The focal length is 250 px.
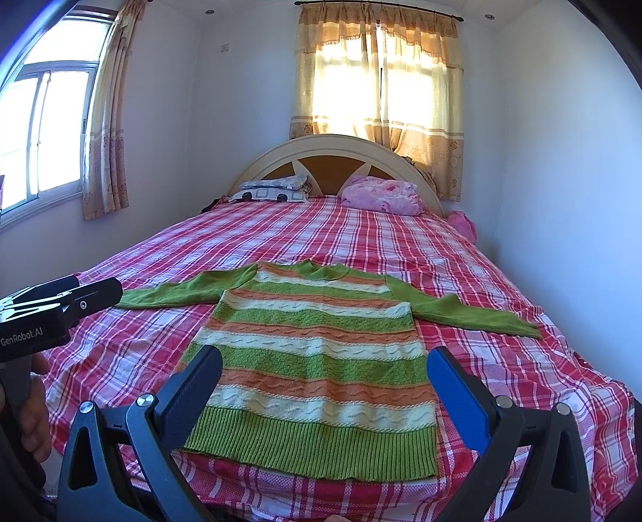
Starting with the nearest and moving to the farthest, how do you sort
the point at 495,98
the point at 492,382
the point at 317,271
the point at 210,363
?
the point at 210,363, the point at 492,382, the point at 317,271, the point at 495,98

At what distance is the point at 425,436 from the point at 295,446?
6.54 inches

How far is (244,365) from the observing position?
35.3cm

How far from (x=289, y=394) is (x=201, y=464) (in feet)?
0.54

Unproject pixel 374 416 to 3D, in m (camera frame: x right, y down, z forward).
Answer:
(0.069, 0.186, 0.286)

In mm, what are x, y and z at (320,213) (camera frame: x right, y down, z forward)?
(-11, -379, 1429)

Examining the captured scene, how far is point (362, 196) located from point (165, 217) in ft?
5.62

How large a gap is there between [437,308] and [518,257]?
174.6 cm

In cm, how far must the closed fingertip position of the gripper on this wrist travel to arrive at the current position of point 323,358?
25.3

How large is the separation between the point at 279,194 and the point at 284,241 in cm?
99.8

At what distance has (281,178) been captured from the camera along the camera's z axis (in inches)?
79.34

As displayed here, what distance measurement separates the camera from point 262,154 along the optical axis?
6.438ft

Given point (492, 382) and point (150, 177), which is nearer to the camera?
point (492, 382)

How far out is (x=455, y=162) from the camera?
1.73 metres

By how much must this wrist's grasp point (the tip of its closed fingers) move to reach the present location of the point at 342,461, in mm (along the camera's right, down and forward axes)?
(22, 178, 99)

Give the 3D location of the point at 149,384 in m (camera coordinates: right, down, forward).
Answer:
(-0.287, 0.178, 0.303)

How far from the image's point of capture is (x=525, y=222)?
1450 mm

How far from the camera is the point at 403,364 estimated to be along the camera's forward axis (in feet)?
1.18

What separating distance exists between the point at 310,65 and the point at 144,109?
4.807 ft

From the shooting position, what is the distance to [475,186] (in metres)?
1.80

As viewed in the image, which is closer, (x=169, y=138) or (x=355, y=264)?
(x=355, y=264)

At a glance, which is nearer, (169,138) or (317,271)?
(317,271)

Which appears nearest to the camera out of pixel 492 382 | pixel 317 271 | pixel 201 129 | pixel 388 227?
pixel 492 382

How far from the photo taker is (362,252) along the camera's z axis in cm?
86.0

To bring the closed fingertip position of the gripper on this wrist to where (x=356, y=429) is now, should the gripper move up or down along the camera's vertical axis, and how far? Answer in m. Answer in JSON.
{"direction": "down", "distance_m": 0.158}

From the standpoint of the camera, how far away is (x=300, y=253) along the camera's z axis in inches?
32.28

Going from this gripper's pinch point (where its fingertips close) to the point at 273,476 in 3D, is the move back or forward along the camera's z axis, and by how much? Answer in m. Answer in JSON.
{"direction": "forward", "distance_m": 0.082}
